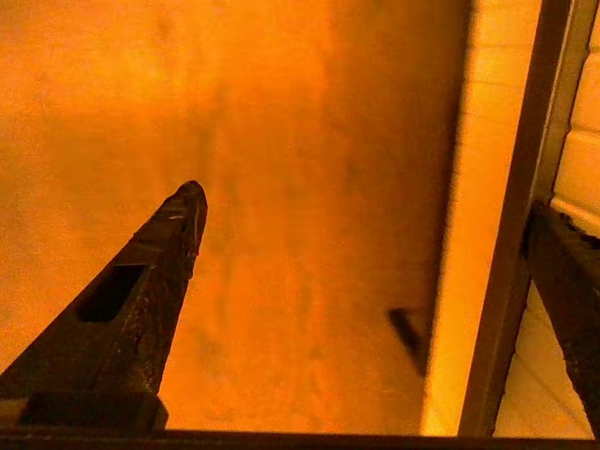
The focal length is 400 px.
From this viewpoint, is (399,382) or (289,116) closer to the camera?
(289,116)

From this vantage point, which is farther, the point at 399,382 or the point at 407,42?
the point at 399,382

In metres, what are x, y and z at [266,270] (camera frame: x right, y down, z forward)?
(-0.036, 0.049, 0.434)

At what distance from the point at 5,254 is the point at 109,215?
10.0 cm

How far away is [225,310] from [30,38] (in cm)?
29.6

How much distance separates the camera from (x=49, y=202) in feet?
1.226

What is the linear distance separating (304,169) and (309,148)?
0.84 inches

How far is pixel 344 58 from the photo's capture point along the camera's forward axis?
1.174 ft

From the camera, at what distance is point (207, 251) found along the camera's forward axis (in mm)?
415

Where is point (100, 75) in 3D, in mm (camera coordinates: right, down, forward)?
(-163, -122, 339)

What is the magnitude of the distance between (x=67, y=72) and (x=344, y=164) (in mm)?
247

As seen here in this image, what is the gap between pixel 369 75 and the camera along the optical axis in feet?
1.204

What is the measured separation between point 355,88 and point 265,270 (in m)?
0.205

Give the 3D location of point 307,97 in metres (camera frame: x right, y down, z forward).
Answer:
(0.007, -0.116, 0.367)

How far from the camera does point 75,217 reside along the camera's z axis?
38.2 cm

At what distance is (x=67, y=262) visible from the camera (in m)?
0.399

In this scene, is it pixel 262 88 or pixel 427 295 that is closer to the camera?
pixel 262 88

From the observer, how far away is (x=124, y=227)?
1.287ft

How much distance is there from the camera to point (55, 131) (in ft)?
1.150

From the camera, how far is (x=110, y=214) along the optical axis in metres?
0.386

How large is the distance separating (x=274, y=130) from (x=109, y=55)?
5.72 inches
